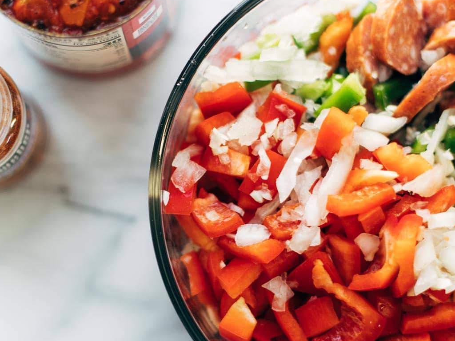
<question>What's the z-distance of the chopped green bell pepper @ column 345, row 95 from the camera?
A) 41 centimetres
B) 11 centimetres
C) 17 centimetres
D) 26 centimetres</question>
<answer>A</answer>
<question>Could you estimate how far the andouille sausage slice @ column 398, row 31 is from the camera?
A) 41 centimetres
B) 23 centimetres
C) 13 centimetres</question>
<answer>A</answer>
<question>Is it more than 19 centimetres from the camera to the chopped red bell pepper @ column 349, row 325?
A) No
B) Yes</question>
<answer>B</answer>
<question>What distance is the diced white onion @ column 295, row 163 from the camera at?
A) 40 centimetres
B) 75 centimetres</question>
<answer>A</answer>
<question>Could you estimate how much farther pixel column 62, row 88 is from the camera than pixel column 331, row 279?
A) 7 centimetres
B) 13 centimetres</question>
<answer>A</answer>
